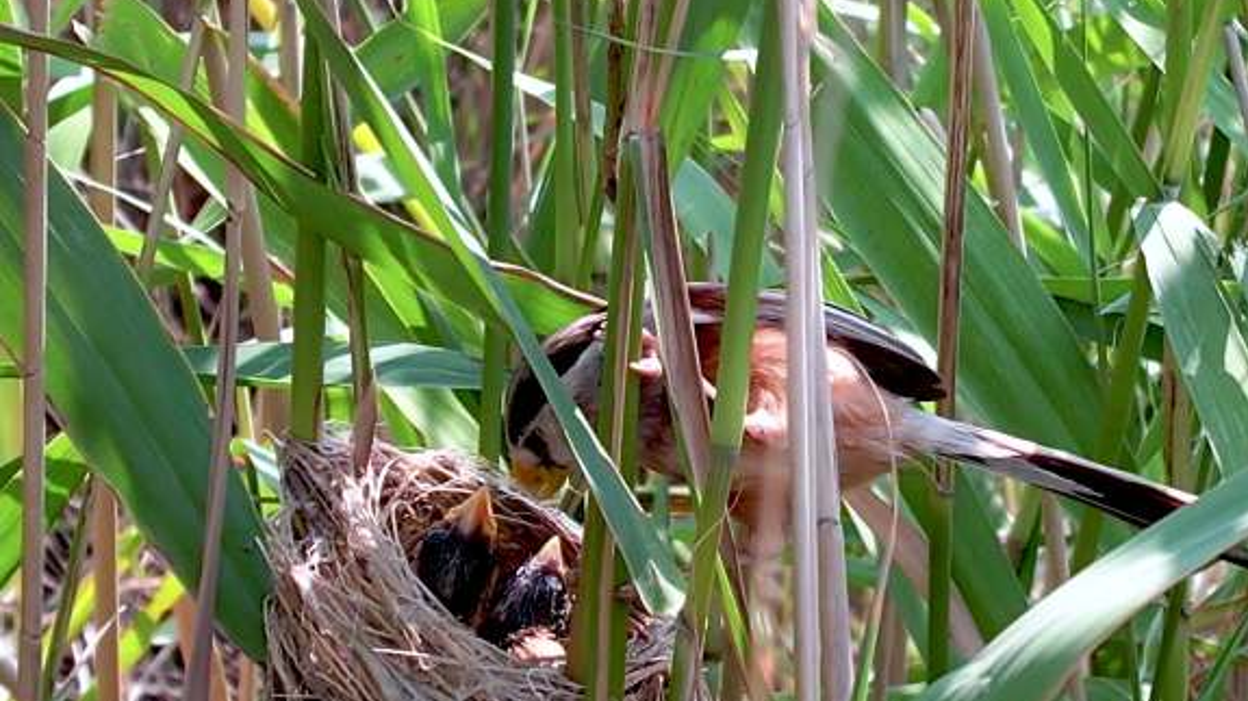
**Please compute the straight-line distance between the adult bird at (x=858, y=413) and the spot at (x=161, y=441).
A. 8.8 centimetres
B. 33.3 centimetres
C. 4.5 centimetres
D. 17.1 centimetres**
D. 17.1 centimetres

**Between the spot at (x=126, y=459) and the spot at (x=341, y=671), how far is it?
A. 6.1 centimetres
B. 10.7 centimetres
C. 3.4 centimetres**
A. 6.1 centimetres

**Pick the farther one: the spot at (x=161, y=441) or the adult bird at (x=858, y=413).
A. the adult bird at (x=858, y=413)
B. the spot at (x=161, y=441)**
A. the adult bird at (x=858, y=413)

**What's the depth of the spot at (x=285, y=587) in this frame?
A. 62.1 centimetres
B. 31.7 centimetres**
A. 62.1 centimetres

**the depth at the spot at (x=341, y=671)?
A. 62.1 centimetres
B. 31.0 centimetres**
A. 62.1 centimetres

